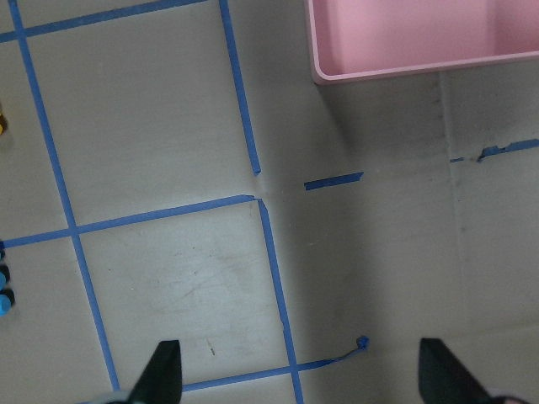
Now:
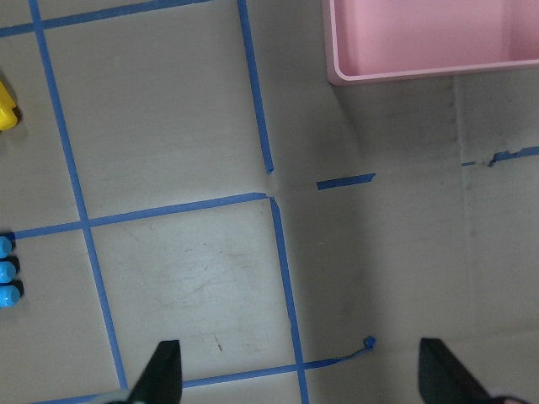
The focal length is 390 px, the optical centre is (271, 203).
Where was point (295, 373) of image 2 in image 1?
[288, 375]
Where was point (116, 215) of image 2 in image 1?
[104, 221]
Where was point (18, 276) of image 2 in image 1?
[8, 285]
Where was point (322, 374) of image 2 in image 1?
[316, 375]
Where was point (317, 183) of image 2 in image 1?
[305, 184]
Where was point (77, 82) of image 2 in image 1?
[61, 88]
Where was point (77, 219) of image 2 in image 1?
[66, 226]
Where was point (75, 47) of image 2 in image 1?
[58, 54]
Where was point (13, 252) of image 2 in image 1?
[3, 261]
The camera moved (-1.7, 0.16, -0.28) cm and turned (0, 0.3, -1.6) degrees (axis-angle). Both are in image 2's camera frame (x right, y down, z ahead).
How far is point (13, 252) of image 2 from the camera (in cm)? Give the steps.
Match in image 1: (3, 261)
Lens distortion: small
With the camera's turn undone = (3, 261) rotated by (0, -0.3, 1.6) degrees = (-2, 254)
Parallax in x = -2 − 13 = -15 px
Pixels from centre = -2 − 271 = -273 px
Depth = (focal length × move right − pixels from centre × move ahead) ÷ parallax = (390 × (-1.7) − (-273) × (-0.28)) ÷ (-15) = (-663 − 76.44) ÷ (-15) = -739.44 ÷ (-15) = 49.3 cm
